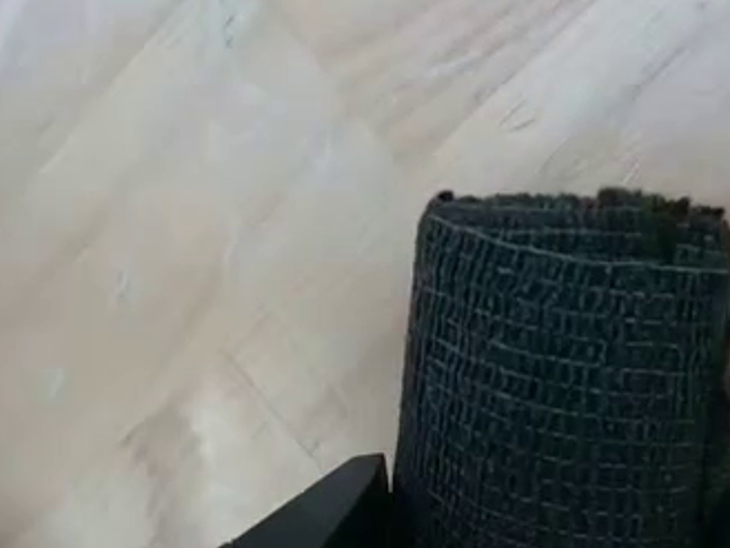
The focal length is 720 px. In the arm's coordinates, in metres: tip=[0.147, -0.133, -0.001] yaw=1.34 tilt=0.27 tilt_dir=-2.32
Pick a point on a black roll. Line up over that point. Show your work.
Black roll: pixel (564, 453)
Where the gripper would land: (536, 474)
Offset right in the image ≈ 0.006 m
Offset up in the image ≈ 0.013 m
Image right, in the arm's axes = (cos(yaw), sin(yaw)) = (cos(1.34), sin(1.34)) = (0.229, 0.973)
Image up, in the arm's axes = (-sin(yaw), cos(yaw)) = (-0.973, 0.229)
Move = offset right × image right + offset up × image up = 0.006 × (0.229, 0.973) + 0.013 × (-0.973, 0.229) = (-0.011, 0.009) m
New position = tip + move = (0.147, -0.133) + (-0.011, 0.009) = (0.136, -0.124) m
Distance to move = √((-0.011)² + 0.009²) = 0.014 m
Lined up before moving (within 0.02 m)? 0.014 < 0.02, so yes
